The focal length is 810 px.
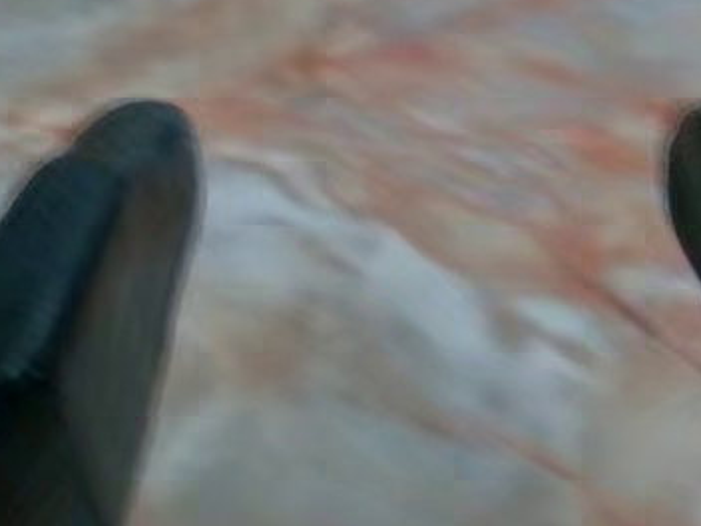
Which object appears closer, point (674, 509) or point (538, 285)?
point (674, 509)

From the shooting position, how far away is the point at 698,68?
0.32m

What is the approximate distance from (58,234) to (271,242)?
166 millimetres

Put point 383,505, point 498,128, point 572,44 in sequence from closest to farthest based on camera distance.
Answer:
point 383,505 → point 498,128 → point 572,44

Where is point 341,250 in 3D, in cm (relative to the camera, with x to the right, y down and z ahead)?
(-0.3, -0.4, 22.7)

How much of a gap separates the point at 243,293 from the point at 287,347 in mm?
24

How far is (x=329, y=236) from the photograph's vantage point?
23.2 cm

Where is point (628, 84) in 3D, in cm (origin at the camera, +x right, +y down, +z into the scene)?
(10.9, -7.0, 31.2)

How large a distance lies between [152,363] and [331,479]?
0.09 meters

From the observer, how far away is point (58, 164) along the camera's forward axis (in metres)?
0.07

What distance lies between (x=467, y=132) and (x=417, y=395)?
0.408 ft

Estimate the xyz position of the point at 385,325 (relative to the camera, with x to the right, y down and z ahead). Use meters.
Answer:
(0.009, 0.015, 0.207)

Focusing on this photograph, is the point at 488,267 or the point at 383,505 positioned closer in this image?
the point at 383,505

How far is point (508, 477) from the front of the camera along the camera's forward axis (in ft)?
0.55

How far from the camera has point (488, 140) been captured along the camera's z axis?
0.28m

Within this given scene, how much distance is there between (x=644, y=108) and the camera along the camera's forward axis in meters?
0.30

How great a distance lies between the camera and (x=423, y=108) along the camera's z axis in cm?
29.7

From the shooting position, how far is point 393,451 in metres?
0.17

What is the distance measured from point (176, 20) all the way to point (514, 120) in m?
0.17

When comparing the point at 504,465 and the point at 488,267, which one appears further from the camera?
the point at 488,267

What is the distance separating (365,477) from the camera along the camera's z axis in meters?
0.17

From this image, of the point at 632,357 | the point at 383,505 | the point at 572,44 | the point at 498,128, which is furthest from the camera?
the point at 572,44

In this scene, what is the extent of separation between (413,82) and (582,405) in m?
0.17
